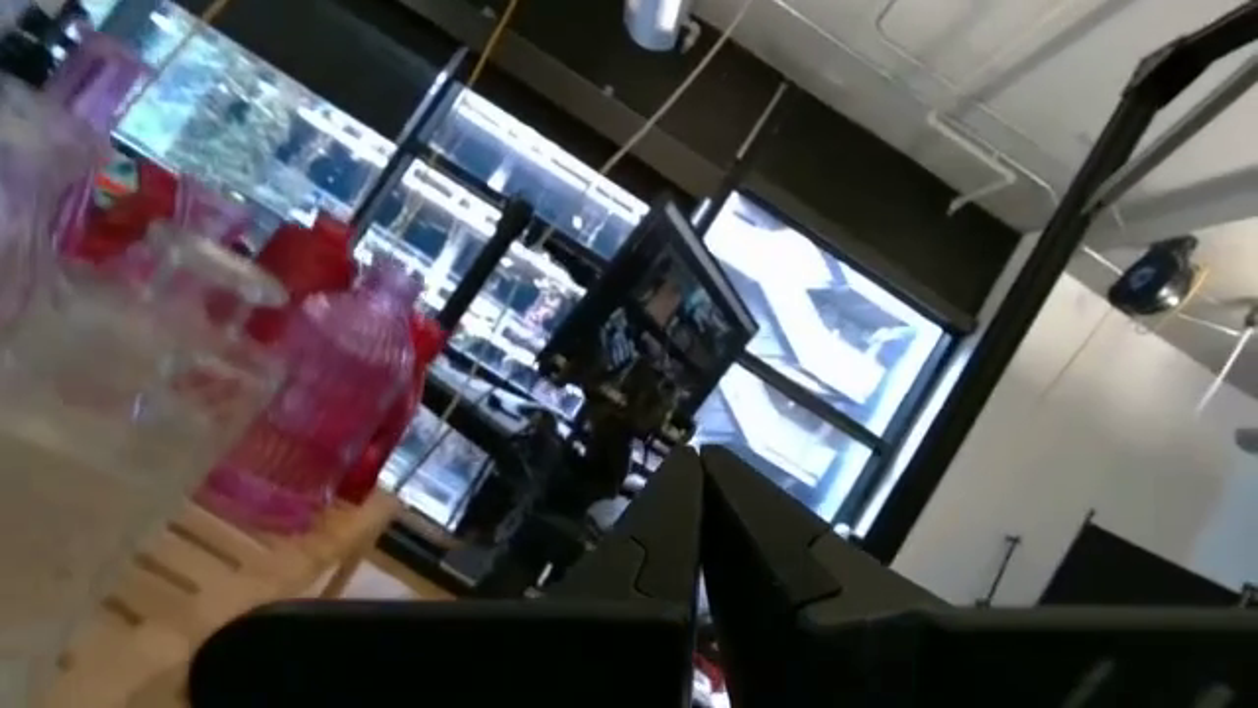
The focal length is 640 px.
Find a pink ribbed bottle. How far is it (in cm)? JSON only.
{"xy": [268, 490], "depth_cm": 28.2}
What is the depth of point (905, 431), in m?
3.82
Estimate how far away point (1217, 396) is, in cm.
335.0
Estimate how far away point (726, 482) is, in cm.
8.8
